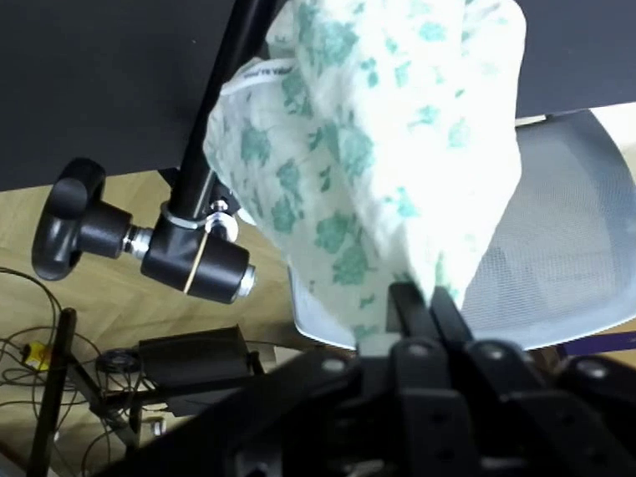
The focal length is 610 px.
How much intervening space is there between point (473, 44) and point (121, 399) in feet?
7.248

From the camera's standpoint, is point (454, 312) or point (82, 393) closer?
point (454, 312)

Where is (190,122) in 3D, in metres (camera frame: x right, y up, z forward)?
(-0.116, 0.106, 0.562)

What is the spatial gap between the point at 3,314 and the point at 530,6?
1848mm

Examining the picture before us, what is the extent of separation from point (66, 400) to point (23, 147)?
6.309 ft

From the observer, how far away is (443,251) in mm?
165

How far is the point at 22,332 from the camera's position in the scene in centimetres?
197.8

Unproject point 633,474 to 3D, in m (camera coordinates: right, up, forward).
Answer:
(0.043, -0.033, 0.084)

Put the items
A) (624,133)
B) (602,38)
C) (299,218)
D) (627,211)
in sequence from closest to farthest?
(299,218)
(602,38)
(627,211)
(624,133)

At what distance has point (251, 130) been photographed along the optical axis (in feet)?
0.652

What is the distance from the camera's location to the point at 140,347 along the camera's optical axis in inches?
83.45

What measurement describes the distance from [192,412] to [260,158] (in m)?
2.161

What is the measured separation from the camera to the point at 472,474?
8.4 cm

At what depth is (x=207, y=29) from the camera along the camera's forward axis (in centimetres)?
49.9

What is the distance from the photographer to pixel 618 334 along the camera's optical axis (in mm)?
2039

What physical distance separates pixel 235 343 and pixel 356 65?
6.541ft

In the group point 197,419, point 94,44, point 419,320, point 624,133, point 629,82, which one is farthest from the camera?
point 624,133

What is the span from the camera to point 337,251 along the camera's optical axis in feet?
0.580

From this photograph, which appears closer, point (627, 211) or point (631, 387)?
point (631, 387)

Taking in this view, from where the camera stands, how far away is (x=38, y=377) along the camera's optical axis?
2.164 meters

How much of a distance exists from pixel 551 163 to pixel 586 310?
0.211 metres

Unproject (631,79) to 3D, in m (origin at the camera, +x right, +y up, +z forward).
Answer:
(0.296, 0.150, 0.588)

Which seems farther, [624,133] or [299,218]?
[624,133]
